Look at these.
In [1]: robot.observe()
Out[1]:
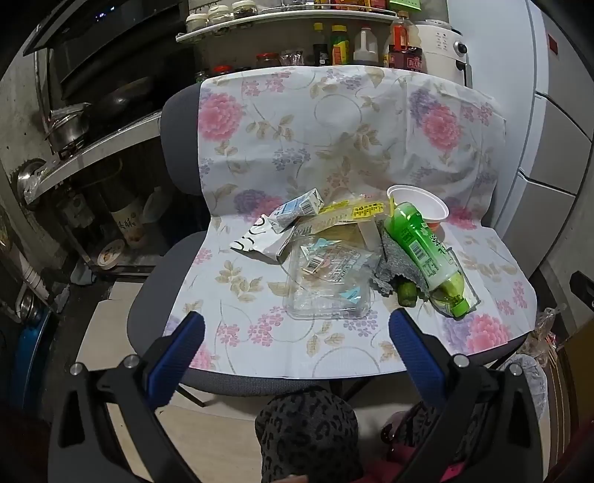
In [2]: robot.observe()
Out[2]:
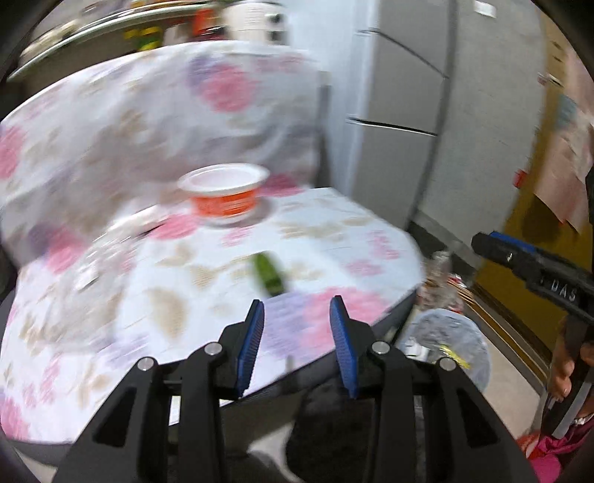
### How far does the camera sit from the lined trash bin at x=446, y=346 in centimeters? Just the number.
48.6

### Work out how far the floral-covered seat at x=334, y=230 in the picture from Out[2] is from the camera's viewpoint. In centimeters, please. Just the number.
36.7

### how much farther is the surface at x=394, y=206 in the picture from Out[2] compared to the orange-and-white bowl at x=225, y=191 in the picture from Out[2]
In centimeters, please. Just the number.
52.7

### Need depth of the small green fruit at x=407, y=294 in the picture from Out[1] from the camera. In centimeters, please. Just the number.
31.9

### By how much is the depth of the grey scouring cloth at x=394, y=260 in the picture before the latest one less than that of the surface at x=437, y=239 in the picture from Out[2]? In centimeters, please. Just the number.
65.6

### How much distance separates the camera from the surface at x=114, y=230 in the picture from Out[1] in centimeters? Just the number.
111.8

